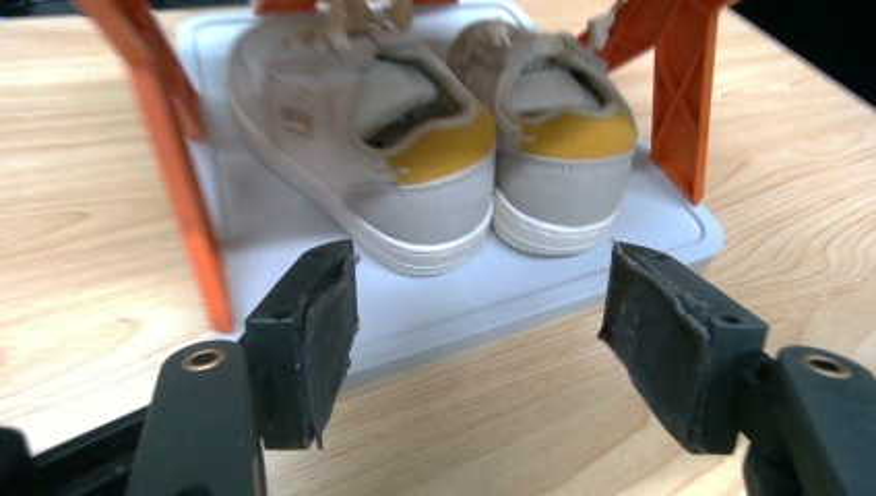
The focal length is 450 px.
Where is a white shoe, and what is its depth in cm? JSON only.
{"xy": [362, 122], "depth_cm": 16.5}
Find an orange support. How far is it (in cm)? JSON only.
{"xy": [668, 25], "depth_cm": 22.8}
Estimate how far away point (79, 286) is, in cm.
18.0
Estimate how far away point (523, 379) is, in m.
0.18
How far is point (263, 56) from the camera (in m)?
0.20
